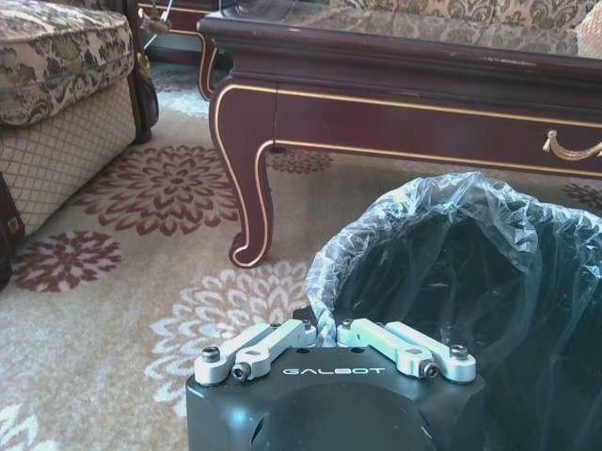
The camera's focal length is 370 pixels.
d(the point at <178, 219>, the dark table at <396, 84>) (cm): 66
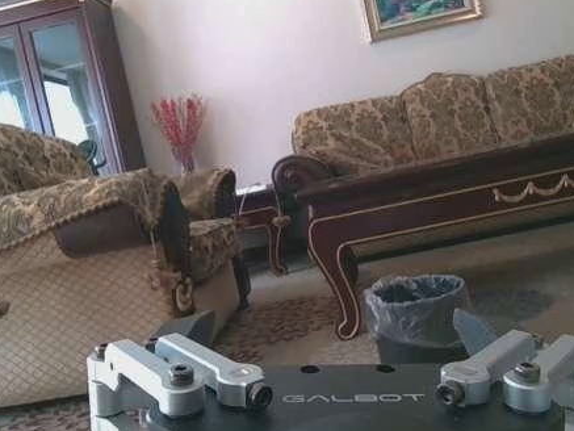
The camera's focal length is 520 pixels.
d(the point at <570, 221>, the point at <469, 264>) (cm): 84
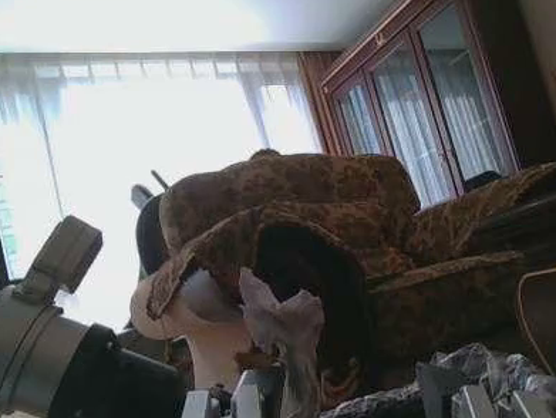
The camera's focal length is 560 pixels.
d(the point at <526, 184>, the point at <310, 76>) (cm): 309
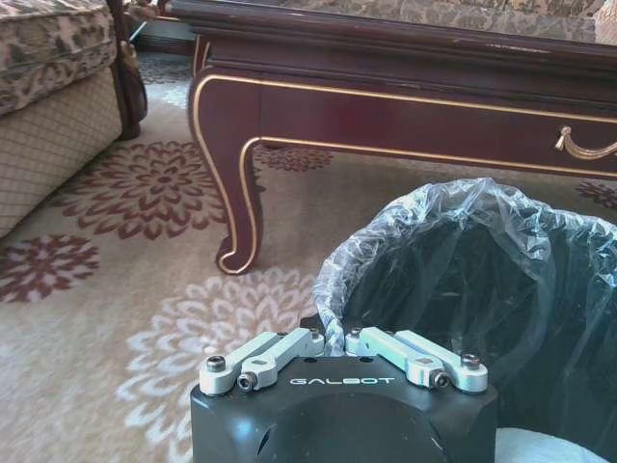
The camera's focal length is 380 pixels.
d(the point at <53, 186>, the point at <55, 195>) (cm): 8
